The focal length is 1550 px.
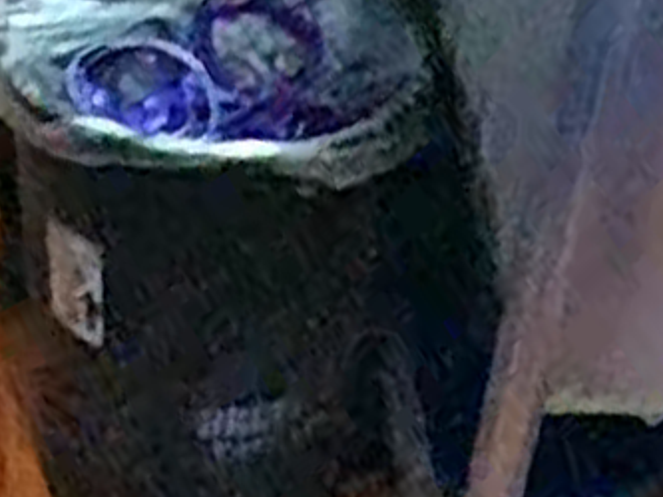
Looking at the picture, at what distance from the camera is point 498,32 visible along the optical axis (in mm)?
1232

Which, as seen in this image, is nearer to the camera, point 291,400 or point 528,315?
point 528,315

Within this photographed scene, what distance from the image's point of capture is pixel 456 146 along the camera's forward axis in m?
1.243

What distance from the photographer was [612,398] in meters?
1.010

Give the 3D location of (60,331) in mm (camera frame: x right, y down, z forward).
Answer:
(-226, 69, 1292)

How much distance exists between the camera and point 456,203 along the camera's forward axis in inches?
49.69

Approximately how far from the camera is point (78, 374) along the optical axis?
1.325 m

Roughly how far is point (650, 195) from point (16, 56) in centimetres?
53.1

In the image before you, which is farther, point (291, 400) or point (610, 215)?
point (291, 400)

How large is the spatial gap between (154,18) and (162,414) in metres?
0.347

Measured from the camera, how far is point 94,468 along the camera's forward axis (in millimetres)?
1392

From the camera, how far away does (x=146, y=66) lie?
129.2 centimetres

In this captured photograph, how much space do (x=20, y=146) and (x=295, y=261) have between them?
241mm

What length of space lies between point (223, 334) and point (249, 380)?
0.054 meters

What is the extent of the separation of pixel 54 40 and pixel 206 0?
0.145m

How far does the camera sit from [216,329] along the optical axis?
4.338ft

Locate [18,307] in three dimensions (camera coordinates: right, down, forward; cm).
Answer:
(-25.5, 4.8, 126.1)

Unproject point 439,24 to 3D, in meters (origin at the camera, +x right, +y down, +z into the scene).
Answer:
(0.089, -0.185, 1.273)

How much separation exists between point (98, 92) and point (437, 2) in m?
0.288

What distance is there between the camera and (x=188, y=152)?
1.171 m

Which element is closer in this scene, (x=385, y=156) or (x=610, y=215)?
(x=610, y=215)

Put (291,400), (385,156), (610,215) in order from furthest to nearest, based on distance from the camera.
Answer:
(291,400), (385,156), (610,215)

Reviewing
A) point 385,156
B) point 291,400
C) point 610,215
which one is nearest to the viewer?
point 610,215
